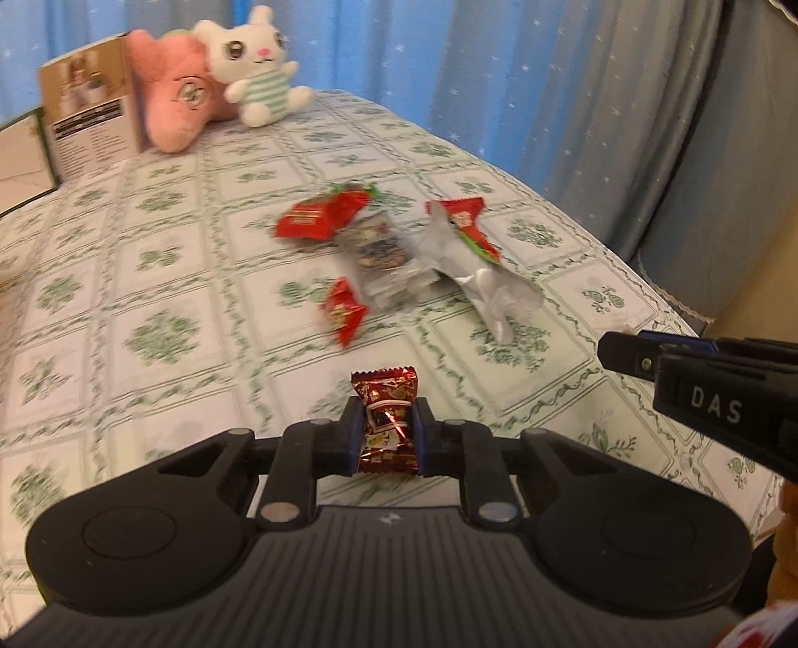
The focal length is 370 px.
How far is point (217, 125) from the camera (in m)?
0.457
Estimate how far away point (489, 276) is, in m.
0.223
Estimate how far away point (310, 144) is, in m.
0.402
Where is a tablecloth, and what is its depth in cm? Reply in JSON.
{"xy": [165, 279], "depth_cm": 23.3}
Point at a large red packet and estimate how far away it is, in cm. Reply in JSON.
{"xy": [322, 217], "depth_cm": 25.1}
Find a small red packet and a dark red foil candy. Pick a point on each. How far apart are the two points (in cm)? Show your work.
Small red packet: pixel (343, 311), depth ≈ 20.2 cm
Dark red foil candy: pixel (385, 421), depth ≈ 14.4 cm
Difference in the image plane ≈ 5.0 cm
Depth difference = 20.2 - 14.4 = 5.8 cm
Distance = sqrt(difference in the image plane^2 + depth difference^2) = sqrt(5.0^2 + 5.8^2) = 7.7 cm
